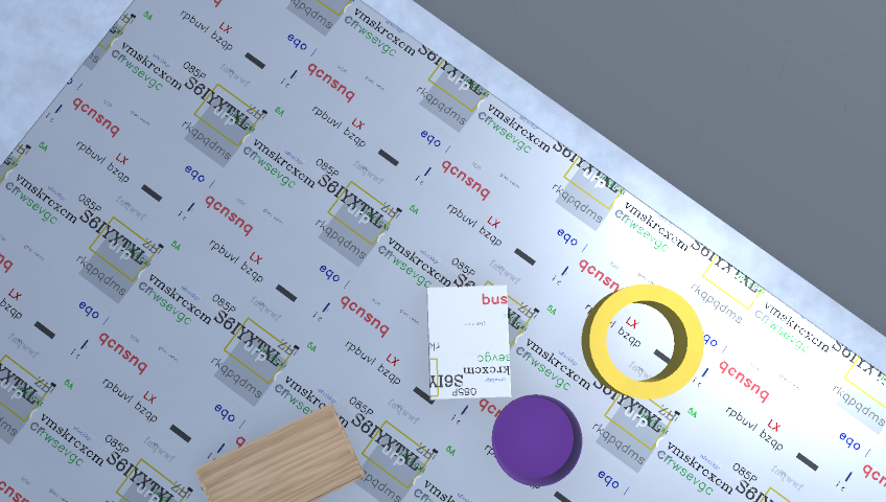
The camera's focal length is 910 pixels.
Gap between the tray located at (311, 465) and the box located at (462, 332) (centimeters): 8.8
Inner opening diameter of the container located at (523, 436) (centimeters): 8.2
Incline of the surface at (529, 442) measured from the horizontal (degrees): 0
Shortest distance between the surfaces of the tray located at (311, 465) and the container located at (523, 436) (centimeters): 12.6
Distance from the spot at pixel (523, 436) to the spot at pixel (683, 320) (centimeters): 18.8
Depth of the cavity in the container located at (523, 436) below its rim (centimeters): 3.1
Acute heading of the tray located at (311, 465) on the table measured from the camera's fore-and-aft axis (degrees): 61
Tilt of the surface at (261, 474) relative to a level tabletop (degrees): 0
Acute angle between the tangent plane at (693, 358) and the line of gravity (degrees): 90
